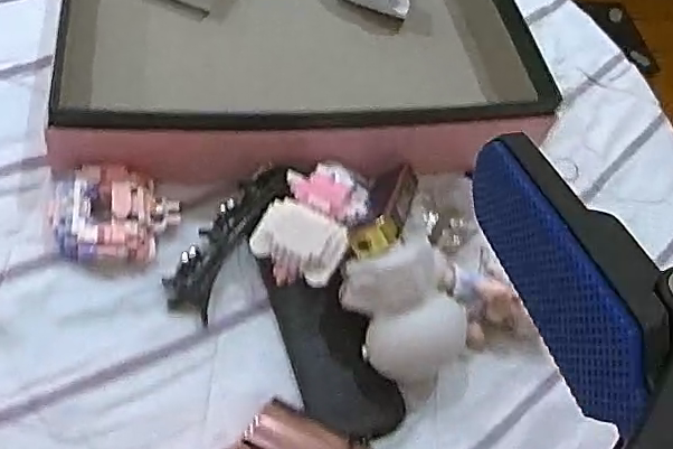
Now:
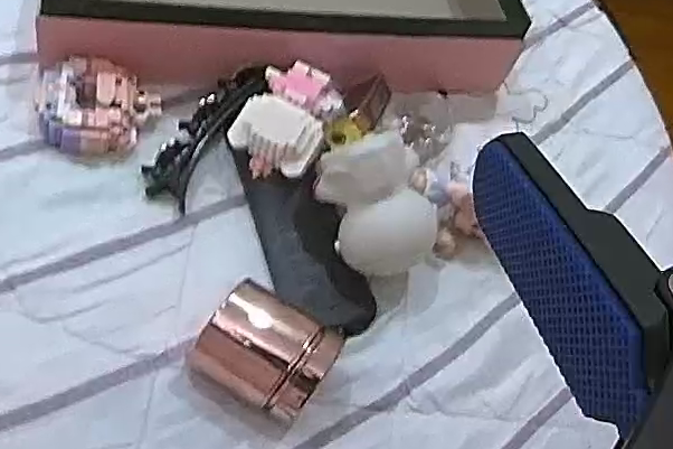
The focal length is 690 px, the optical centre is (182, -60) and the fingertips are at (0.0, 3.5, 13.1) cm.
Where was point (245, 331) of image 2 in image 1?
[273, 448]
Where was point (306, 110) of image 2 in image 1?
[331, 217]
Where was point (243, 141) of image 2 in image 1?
[265, 250]
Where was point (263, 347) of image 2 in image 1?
out of view
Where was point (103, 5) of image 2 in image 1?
[114, 115]
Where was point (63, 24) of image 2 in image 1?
[73, 134]
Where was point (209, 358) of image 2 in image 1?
out of view
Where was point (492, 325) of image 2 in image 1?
[522, 416]
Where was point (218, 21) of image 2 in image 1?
[236, 126]
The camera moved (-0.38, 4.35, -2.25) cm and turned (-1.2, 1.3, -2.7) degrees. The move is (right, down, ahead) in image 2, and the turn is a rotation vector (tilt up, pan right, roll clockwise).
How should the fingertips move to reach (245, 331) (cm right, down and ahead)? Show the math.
Match in image 1: (273, 448)
Lens distortion: too large to triangulate
Estimated depth ~ 24.3 cm
Right of the camera ~ 2.5 cm
Down from the camera ~ 15.6 cm
From the fingertips = (right, down, depth) - fingertips = (2.5, 15.6, 24.3) - (0.0, 3.5, 13.1) = (2.5, 12.1, 11.2) cm
Would the fingertips close on that exact spot? no
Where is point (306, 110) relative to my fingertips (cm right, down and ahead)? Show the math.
Match in image 1: (331, 217)
Lens distortion: too large to triangulate
Estimated depth ~ 33.1 cm
Right of the camera ~ 6.2 cm
Down from the camera ~ 8.4 cm
From the fingertips = (right, down, depth) - fingertips = (6.2, 8.4, 33.1) - (0.0, 3.5, 13.1) = (6.2, 4.9, 20.0) cm
Would the fingertips close on that exact spot? no
